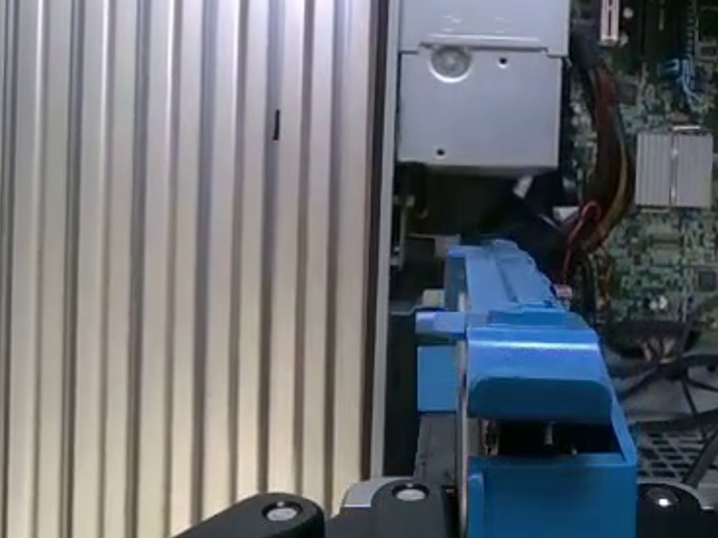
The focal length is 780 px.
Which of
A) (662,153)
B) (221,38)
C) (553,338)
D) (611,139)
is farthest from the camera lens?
(221,38)

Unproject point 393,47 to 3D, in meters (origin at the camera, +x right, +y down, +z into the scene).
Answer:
(0.013, -0.086, 0.297)

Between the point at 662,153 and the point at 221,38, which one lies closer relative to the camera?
the point at 662,153

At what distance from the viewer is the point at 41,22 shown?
49.9 centimetres

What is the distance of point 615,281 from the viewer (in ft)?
1.460

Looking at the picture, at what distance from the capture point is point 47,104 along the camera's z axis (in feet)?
1.637

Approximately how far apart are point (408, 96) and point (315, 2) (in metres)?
0.209

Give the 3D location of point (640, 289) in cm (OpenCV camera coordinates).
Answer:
(16.7, 1.2, 44.4)

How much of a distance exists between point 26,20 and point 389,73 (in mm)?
306

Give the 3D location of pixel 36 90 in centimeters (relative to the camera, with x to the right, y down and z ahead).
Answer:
(-20.1, -11.2, 49.9)

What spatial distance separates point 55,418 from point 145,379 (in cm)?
6.1

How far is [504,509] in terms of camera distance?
0.347 ft

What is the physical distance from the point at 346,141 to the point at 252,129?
2.30 inches

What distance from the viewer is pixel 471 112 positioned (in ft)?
0.982

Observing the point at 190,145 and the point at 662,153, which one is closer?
the point at 662,153

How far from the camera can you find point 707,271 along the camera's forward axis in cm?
43.9

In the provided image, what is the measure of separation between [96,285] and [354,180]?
0.568 feet

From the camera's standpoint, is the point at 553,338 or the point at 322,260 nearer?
the point at 553,338

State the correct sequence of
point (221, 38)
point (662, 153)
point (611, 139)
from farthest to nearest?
point (221, 38) > point (662, 153) > point (611, 139)

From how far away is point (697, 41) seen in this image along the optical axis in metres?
0.427

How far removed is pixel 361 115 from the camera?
0.480 metres

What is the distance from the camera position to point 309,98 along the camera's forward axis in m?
0.484

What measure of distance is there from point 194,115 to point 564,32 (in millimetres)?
267
